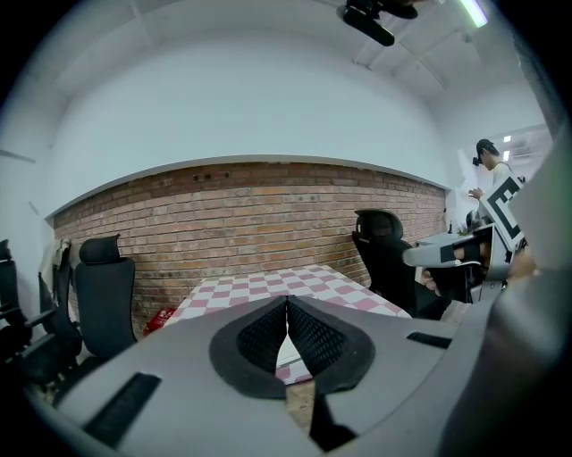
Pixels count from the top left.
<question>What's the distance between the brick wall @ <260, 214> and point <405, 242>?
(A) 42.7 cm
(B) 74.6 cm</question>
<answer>B</answer>
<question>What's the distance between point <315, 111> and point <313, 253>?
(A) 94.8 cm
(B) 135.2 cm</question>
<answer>A</answer>
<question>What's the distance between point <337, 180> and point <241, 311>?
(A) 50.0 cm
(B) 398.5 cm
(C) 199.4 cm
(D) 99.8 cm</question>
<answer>D</answer>
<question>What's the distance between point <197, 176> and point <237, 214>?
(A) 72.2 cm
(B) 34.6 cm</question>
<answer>B</answer>
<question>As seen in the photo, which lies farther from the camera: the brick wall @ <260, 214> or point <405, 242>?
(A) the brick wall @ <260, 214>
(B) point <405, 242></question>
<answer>A</answer>
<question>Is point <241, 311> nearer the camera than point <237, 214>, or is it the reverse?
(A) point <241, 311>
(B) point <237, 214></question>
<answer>A</answer>
